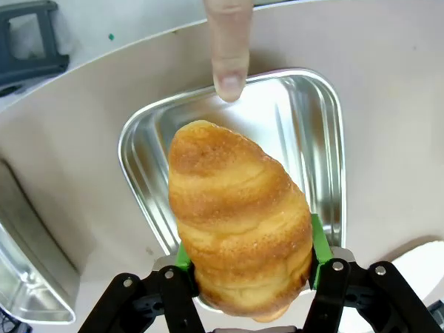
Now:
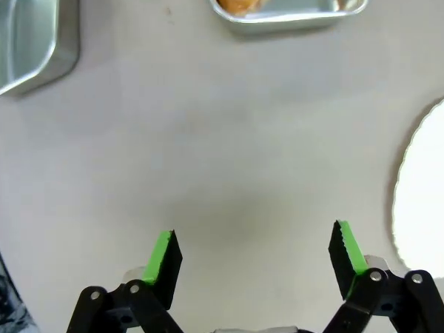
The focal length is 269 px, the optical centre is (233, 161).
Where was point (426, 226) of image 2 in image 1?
hidden
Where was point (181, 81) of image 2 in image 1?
hidden
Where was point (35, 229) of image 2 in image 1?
out of view
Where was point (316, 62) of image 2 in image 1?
hidden
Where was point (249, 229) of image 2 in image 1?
out of view
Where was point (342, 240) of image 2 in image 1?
on the gripper
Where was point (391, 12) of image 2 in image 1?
[375, 198]
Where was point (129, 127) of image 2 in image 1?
hidden
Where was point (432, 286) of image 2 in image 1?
on the gripper
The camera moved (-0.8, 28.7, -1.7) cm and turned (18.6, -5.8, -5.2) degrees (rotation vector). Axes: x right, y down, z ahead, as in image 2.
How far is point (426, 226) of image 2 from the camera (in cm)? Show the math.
Same point in image 1: hidden, so can't triangulate
Depth by eye ≈ 24.3 cm
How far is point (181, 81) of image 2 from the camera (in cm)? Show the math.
Same point in image 1: hidden, so can't triangulate
Depth by eye ≈ 23.4 cm
